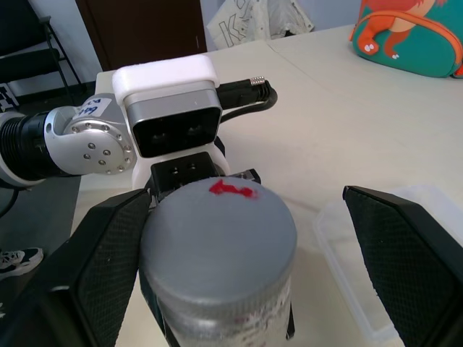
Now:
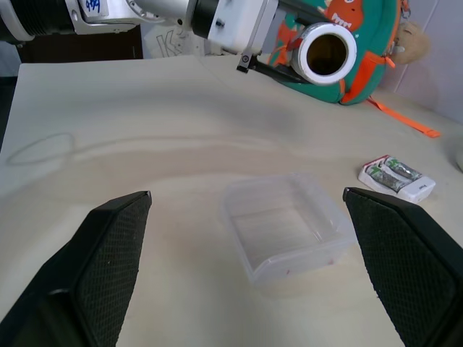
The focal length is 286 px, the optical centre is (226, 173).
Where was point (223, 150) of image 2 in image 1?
[309, 153]
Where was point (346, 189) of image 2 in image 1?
on the gripper
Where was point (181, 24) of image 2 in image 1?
moved
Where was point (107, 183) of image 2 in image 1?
hidden
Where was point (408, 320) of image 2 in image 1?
on the gripper
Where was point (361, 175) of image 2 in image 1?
out of view
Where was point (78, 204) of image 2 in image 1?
hidden
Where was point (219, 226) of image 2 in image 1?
[317, 256]
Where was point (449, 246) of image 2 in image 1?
on the gripper
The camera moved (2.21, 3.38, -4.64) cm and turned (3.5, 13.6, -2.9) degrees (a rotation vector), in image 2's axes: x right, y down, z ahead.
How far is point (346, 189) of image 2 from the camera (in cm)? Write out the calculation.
In image 1: it moves with the camera, so can't triangulate
Depth ≈ 10.1 cm
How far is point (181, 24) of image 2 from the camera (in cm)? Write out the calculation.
In image 1: it moved, so can't triangulate
Depth ≈ 25.4 cm
